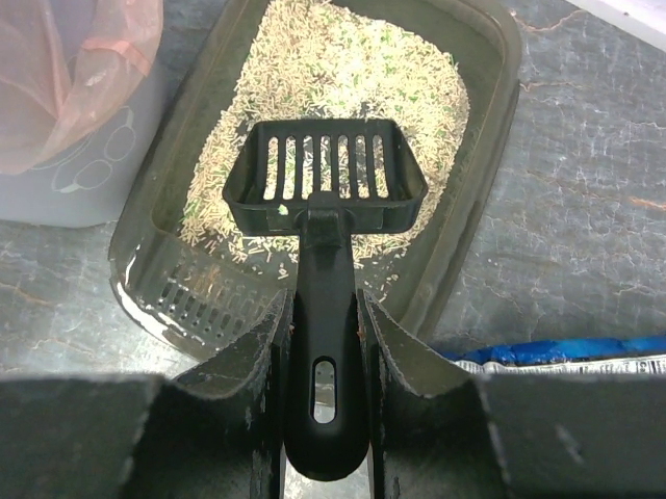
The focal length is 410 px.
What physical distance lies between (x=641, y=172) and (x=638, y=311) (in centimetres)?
14.3

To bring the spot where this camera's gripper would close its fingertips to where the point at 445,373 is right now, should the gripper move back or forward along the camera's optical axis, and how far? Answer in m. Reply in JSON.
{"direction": "back", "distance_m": 0.072}

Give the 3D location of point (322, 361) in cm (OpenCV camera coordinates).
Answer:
(-0.3, 3.4, 12.5)

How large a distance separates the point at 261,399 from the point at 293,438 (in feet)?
0.14

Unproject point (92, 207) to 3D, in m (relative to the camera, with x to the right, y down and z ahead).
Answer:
(-0.192, -0.034, 0.324)

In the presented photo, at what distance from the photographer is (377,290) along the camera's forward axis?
0.38 meters

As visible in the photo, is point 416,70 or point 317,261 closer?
point 317,261

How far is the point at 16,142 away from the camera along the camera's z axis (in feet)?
0.57

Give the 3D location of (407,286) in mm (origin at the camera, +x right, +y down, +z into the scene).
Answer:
(71, 34, 378)

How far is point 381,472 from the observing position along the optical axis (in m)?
0.09

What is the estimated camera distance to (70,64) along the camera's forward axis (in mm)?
189

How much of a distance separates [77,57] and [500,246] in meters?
0.36

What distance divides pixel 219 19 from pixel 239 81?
6.1 cm

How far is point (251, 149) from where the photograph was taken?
231 millimetres

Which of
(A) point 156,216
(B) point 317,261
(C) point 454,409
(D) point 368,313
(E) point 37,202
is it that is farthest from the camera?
(A) point 156,216

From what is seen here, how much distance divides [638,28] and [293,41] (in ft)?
1.21

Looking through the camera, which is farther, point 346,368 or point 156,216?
point 156,216

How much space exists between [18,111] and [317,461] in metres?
0.18

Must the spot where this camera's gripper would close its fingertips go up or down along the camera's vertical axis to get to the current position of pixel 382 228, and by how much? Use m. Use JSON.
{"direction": "up", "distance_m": 0.029}

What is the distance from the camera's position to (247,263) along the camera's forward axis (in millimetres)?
378

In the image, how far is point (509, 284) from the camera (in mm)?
394

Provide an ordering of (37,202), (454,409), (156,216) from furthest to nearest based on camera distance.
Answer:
(156,216) → (37,202) → (454,409)

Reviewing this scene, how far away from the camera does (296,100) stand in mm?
393

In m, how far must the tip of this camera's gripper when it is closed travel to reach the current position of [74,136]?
0.15

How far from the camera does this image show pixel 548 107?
41.5cm

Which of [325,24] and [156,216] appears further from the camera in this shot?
[325,24]

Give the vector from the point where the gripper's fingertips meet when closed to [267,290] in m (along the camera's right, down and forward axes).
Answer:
(-0.047, 0.013, 0.165)
